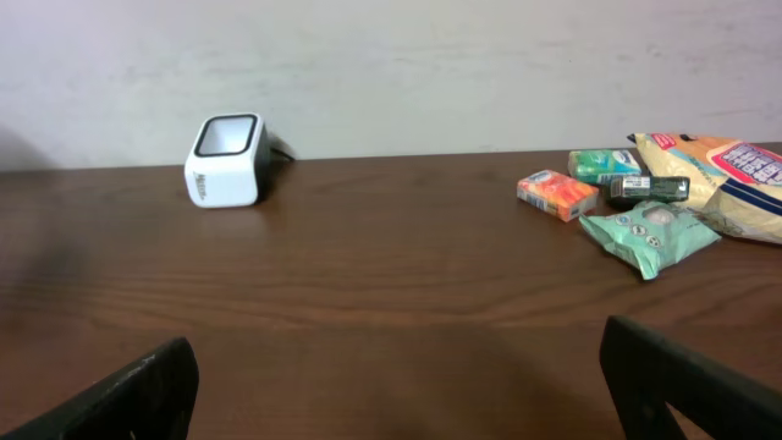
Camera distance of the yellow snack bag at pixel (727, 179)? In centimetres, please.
39.9 cm.
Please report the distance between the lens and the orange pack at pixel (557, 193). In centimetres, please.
42.7 cm.
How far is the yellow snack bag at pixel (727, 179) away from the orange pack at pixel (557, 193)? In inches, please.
6.5 in.
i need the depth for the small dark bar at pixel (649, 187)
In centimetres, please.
40.4 cm.
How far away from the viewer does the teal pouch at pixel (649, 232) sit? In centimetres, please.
35.1 cm.
